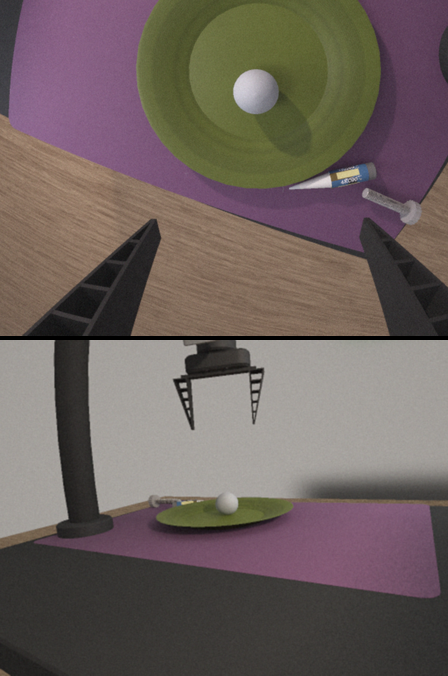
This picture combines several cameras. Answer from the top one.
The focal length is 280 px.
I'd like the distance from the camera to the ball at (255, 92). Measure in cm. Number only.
22.4
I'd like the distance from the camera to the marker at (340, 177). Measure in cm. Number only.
27.4
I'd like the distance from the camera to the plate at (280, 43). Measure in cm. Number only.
24.0
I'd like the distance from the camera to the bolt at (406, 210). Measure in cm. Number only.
28.0
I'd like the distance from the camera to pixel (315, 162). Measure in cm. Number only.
27.3
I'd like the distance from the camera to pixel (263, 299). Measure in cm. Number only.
154.2
